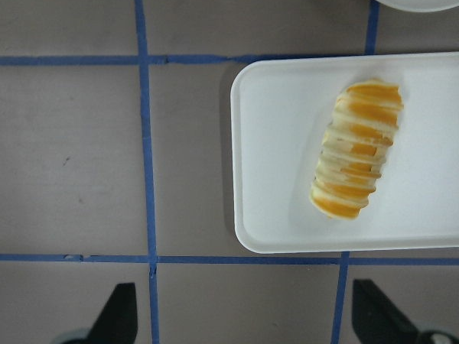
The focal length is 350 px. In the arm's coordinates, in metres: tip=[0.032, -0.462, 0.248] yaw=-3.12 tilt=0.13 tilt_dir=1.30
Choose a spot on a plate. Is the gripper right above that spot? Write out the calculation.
Plate: pixel (283, 99)
Where the gripper would land: (235, 164)
Gap right in the image: about 0.053 m
Gap up in the image: about 0.072 m
Image right, in the arm's axes = (cos(yaw), sin(yaw)) = (cos(-3.12), sin(-3.12)) = (-1.000, -0.022)
Image up, in the arm's axes = (-sin(yaw), cos(yaw)) = (0.022, -1.000)
Move = gap right * image right + gap up * image up = 0.053 * (-1.000, -0.022) + 0.072 * (0.022, -1.000) = (-0.051, -0.073) m
New position = tip + move = (0.032, -0.462) + (-0.051, -0.073) = (-0.019, -0.535) m
Distance to move = sqrt((-0.051)^2 + (-0.073)^2) = 0.089 m
Lined up (within 0.02 m)? 0.089 >= 0.02, so no
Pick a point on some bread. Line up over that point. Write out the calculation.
Bread: pixel (357, 139)
Where the gripper would land: (235, 164)
Gap right in the image: about 0.121 m
Gap up in the image: about 0.034 m
Image right, in the arm's axes = (cos(yaw), sin(yaw)) = (cos(-3.12), sin(-3.12)) = (-1.000, -0.022)
Image up, in the arm's axes = (-sin(yaw), cos(yaw)) = (0.022, -1.000)
Move = gap right * image right + gap up * image up = 0.121 * (-1.000, -0.022) + 0.034 * (0.022, -1.000) = (-0.120, -0.037) m
New position = tip + move = (0.032, -0.462) + (-0.120, -0.037) = (-0.088, -0.499) m
Distance to move = sqrt((-0.120)^2 + (-0.037)^2) = 0.126 m
Lined up already (within 0.02 m)? 0.126 >= 0.02, so no
